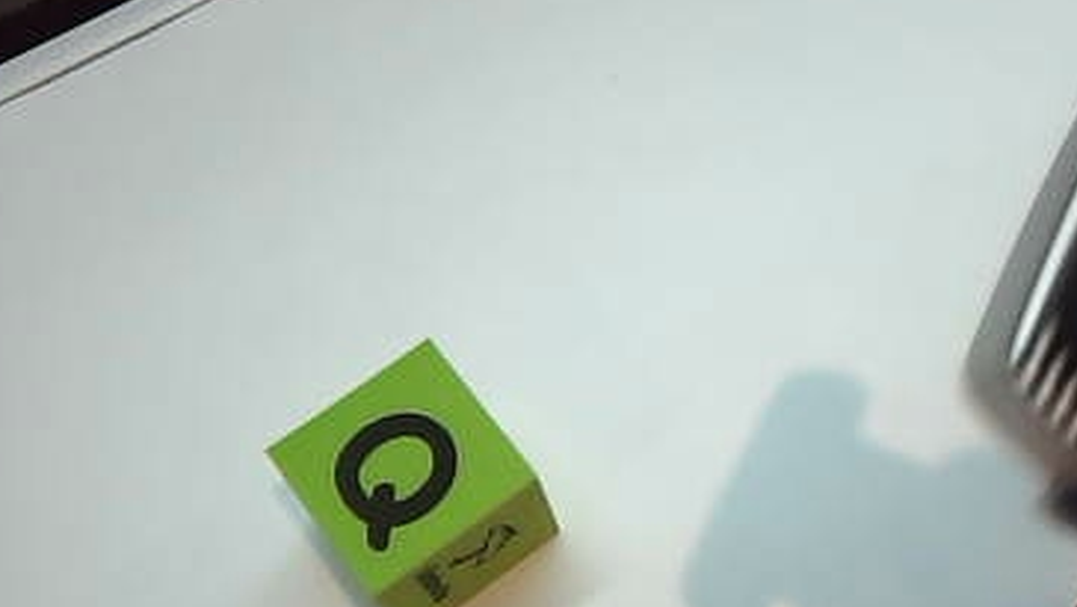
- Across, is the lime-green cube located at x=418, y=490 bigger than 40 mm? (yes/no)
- yes
